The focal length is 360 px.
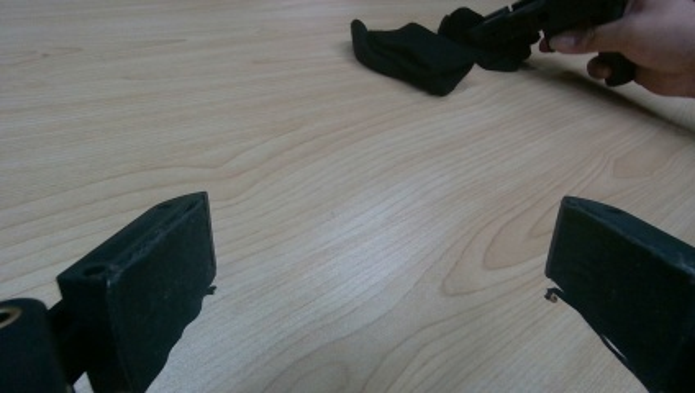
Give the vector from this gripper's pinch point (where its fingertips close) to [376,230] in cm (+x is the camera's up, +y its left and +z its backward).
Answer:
(-0.8, -0.4, -5.8)

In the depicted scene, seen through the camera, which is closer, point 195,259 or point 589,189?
point 195,259

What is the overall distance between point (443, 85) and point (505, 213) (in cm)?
12.9

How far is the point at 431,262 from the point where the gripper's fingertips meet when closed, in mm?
61

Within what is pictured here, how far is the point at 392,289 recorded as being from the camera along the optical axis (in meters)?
0.149

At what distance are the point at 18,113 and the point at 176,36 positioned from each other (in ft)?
0.450

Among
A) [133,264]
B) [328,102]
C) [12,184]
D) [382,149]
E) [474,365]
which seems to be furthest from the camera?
[328,102]

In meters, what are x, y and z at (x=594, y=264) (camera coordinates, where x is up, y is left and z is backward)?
(-0.015, -0.054, -0.077)

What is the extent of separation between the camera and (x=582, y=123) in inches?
11.49

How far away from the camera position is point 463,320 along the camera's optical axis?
143 mm

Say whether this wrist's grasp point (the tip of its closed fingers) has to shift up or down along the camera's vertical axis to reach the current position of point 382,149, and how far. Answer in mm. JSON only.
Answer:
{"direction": "up", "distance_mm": 36}

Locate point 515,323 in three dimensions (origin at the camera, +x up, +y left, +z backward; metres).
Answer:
(-0.052, -0.069, -0.145)

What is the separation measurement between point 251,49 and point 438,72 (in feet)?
0.504

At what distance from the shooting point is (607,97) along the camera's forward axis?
0.343 metres

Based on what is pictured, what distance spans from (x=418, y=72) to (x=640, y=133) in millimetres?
195

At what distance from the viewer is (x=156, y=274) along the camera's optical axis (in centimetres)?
6.7

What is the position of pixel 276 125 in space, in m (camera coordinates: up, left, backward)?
(0.045, 0.045, -0.222)

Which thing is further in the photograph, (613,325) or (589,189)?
(589,189)

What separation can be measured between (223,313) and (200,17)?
306mm

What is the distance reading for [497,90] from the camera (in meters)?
0.312

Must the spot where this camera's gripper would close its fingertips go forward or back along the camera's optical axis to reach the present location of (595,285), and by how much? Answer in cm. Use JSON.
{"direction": "back", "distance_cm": 3.7}

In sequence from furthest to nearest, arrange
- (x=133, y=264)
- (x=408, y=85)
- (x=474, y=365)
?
(x=408, y=85) → (x=474, y=365) → (x=133, y=264)

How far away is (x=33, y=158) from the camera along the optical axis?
17.1 centimetres

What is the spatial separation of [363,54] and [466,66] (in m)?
0.086

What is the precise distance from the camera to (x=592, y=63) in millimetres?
329

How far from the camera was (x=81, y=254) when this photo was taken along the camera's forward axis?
0.138 metres

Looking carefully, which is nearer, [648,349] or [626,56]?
[648,349]
